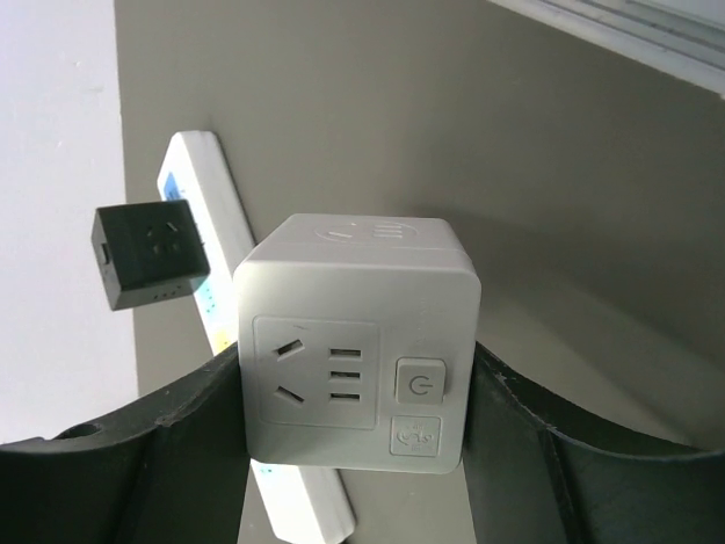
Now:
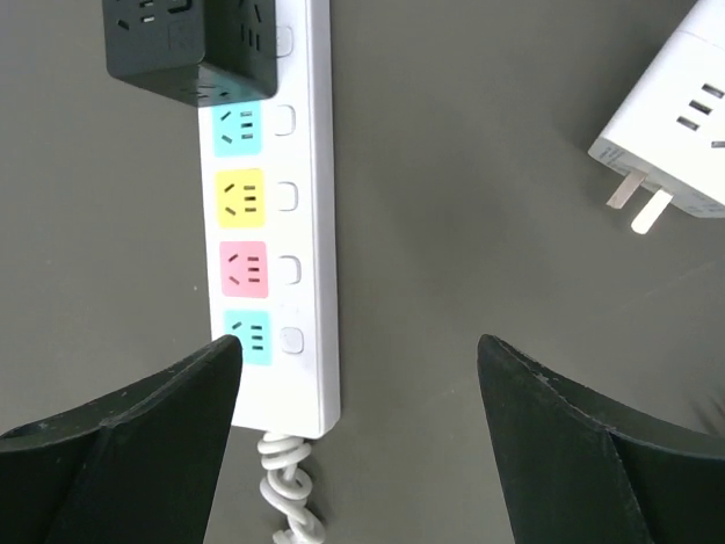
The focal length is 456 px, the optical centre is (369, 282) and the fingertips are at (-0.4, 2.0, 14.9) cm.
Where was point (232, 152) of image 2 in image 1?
[212, 319]
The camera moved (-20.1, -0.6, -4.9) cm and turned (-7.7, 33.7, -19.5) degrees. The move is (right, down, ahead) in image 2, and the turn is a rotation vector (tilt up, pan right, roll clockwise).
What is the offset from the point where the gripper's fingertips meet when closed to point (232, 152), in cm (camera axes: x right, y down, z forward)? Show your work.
Same point in image 1: (212, 319)
Lens distortion: small
Corrected for the turn = (212, 319) rotated by (7.7, -33.7, 19.5) degrees = (-219, 110)
Parallax in x = -219 - 232 = -451 px
Pixels from centre = -219 - 369 = -588 px
Depth = (focal length * move right - pixels from centre * move ahead) / parallax = (456 * (-20.1) - (-588) * (-4.9)) / (-451) = (-9165.6 - 2881.2) / (-451) = -12046.8 / (-451) = 26.7 cm
Right of the camera = (x - centre x) * depth / focal length = (232 - 369) * 26.7 / 456 = -8.0 cm
Down from the camera = (y - centre y) * depth / focal length = (152 - 282) * 26.7 / 456 = -7.6 cm
From the fingertips = (right, down, depth) - fingertips = (-8.0, -7.6, 26.7) - (-0.4, 2.0, 14.9) = (-7.6, -9.6, 11.8) cm
If I closed now, would that point be between the fingertips? no
